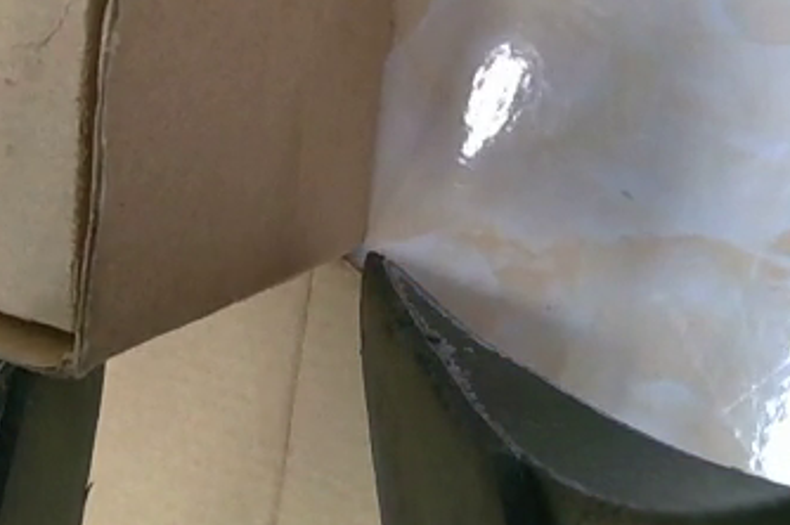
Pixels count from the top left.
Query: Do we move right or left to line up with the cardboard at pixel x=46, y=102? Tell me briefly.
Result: For the cardboard at pixel x=46, y=102, it's left.
